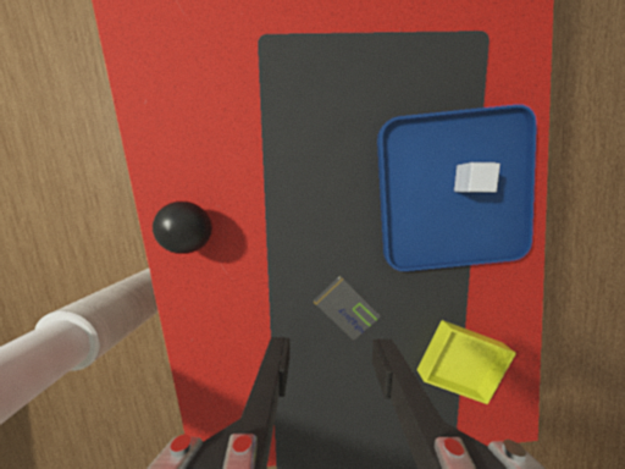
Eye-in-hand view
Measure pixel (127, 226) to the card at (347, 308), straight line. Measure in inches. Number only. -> 46.4
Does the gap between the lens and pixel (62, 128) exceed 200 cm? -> Nope
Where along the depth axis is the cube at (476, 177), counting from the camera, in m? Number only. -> 0.308
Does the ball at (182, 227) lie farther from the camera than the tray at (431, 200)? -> Nope
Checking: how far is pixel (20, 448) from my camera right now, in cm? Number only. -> 132.6
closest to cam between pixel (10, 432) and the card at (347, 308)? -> card at (347, 308)
